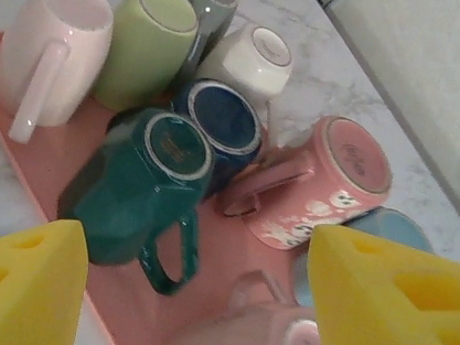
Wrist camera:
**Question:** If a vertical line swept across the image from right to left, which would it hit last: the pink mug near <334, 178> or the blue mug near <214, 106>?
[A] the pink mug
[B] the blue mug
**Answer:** B

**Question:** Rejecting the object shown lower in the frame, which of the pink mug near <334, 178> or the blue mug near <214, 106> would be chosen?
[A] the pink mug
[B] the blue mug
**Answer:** B

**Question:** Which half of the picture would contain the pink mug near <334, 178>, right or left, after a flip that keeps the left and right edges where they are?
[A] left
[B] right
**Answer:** B

